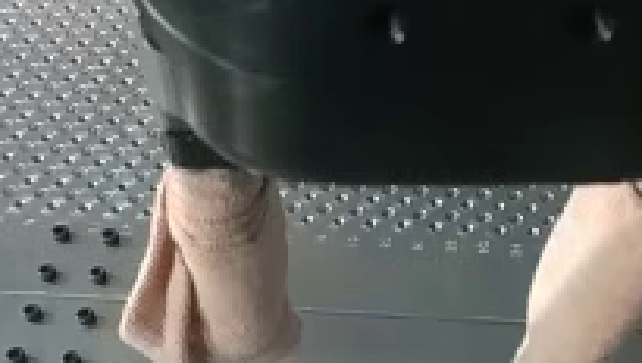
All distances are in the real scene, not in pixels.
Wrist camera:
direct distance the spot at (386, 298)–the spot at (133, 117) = 23.0 cm
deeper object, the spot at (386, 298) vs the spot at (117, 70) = The spot at (117, 70)
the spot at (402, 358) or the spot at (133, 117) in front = The spot at (402, 358)
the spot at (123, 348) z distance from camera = 52.6 cm
